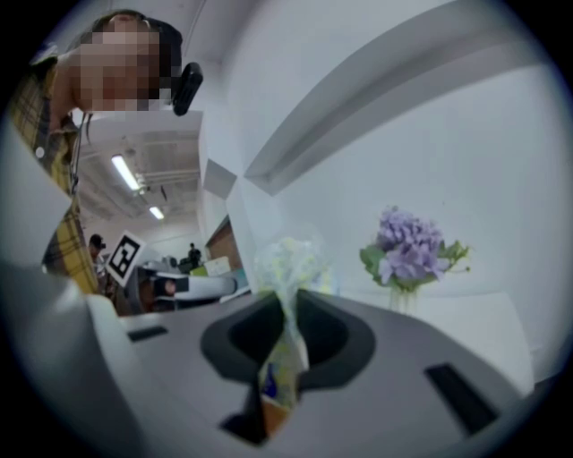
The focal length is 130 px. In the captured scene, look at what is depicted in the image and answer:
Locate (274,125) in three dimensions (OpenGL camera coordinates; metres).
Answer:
(-0.056, 0.401, -0.470)

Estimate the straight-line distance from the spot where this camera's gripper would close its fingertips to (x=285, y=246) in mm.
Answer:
36

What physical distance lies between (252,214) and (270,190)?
21.3cm

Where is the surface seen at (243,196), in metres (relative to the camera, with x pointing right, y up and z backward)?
(-0.266, 0.168, -0.761)

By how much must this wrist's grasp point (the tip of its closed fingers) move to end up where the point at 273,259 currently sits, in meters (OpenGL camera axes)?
(-0.005, 0.024, -0.004)

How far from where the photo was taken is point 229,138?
0.780m

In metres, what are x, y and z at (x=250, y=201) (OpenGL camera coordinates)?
(-0.227, 0.138, -0.778)

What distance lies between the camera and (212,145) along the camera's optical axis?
0.704 meters

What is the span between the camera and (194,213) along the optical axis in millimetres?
5256

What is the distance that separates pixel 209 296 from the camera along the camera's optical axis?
0.144 metres

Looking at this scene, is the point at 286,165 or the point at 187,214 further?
the point at 187,214

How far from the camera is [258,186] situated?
829 millimetres

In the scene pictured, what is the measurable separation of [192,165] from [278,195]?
3.157 m

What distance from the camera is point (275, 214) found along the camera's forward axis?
0.854 metres

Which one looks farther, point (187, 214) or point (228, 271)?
point (187, 214)

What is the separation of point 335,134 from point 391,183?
0.288m

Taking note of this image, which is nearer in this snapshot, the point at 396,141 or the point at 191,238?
the point at 396,141

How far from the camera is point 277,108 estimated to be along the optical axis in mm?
435

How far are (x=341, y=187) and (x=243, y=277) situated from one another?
133.0 cm

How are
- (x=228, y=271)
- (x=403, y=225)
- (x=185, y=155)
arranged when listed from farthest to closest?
(x=185, y=155) → (x=228, y=271) → (x=403, y=225)

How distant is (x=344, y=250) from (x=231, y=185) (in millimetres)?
813

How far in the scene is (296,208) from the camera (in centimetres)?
71.6

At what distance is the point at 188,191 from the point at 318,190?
4.616 metres

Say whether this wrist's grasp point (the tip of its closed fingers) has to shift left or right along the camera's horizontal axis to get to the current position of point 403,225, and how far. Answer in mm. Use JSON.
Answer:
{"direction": "right", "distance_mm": 135}

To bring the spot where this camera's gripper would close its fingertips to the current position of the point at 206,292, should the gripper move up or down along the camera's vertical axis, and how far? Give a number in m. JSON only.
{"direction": "down", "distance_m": 0.032}

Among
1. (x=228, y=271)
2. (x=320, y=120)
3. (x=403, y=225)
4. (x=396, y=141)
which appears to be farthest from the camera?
(x=228, y=271)

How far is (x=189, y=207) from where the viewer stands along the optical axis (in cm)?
470.1
